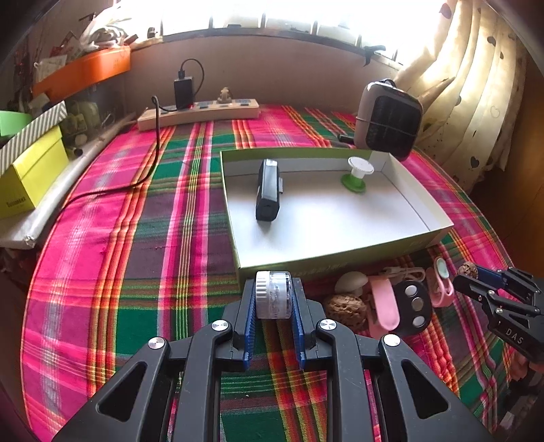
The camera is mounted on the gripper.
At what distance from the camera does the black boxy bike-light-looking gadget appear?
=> 17.8 centimeters
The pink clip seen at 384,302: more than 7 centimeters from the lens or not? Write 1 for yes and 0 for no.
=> 1
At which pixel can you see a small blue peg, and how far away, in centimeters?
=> No small blue peg in view, so I can't say.
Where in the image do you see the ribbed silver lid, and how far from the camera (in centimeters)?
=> 273,294, 10.3 centimeters
